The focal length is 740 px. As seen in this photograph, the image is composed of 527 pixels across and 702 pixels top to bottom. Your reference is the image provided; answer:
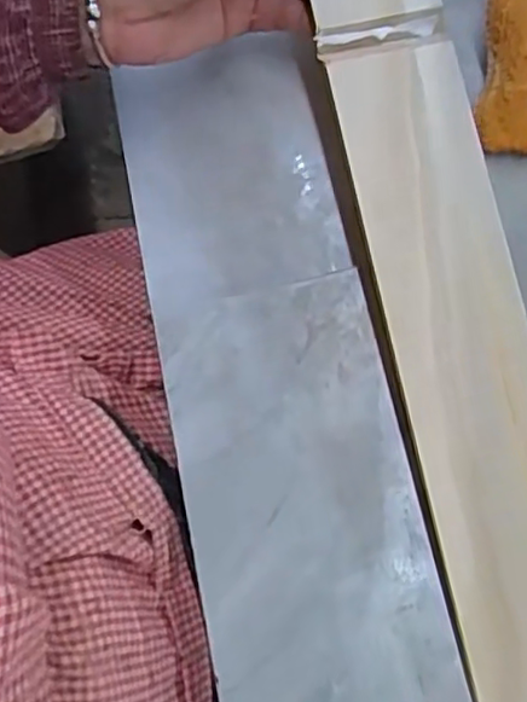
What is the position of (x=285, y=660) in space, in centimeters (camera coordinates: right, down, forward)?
(0.9, 12.0, 30.8)

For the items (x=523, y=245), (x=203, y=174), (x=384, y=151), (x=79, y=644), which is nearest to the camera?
(x=79, y=644)

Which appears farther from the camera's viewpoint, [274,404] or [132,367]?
[132,367]

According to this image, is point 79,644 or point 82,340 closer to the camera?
point 79,644

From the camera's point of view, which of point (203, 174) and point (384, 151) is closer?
point (384, 151)

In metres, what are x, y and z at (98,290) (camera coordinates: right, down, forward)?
(-0.087, -0.033, 0.395)

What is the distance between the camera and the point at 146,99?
0.383m

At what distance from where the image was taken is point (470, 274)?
0.980 ft

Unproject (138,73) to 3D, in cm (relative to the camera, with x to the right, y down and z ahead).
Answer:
(-6.6, -14.6, 37.9)

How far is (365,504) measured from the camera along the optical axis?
31.8cm

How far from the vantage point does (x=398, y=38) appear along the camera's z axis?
31.1cm

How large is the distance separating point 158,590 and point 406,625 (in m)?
0.103

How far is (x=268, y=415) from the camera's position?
33.0cm

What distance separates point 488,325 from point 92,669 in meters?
0.193

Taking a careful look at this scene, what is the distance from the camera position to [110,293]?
39.6cm

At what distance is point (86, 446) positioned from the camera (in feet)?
1.060

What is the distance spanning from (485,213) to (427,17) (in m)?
0.092

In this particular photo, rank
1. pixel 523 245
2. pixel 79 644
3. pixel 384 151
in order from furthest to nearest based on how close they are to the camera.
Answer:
1. pixel 523 245
2. pixel 384 151
3. pixel 79 644

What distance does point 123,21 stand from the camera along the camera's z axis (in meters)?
0.300

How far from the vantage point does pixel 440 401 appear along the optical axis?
0.300 m

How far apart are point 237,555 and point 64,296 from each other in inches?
6.27

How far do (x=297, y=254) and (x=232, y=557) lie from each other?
13.7 cm

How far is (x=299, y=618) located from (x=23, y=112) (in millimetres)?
242
